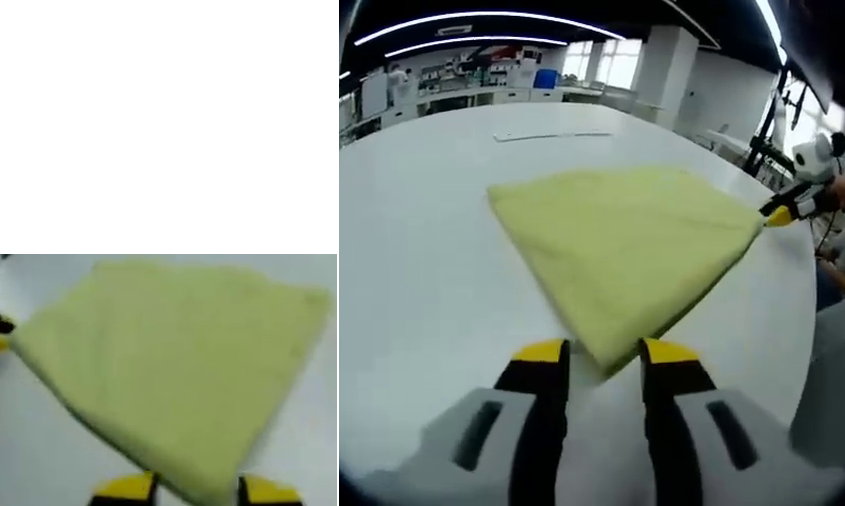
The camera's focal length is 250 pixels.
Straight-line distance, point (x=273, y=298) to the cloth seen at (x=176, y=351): 4 inches.
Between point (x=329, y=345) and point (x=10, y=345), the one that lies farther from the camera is point (x=10, y=345).
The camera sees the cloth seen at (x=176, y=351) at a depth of 8 inches.
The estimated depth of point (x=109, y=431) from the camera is 7 inches.
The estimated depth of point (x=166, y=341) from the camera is 8 inches.
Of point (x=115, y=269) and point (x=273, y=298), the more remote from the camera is point (x=115, y=269).
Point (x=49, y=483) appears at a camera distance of 6 inches.
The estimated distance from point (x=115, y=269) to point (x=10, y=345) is 8 inches.
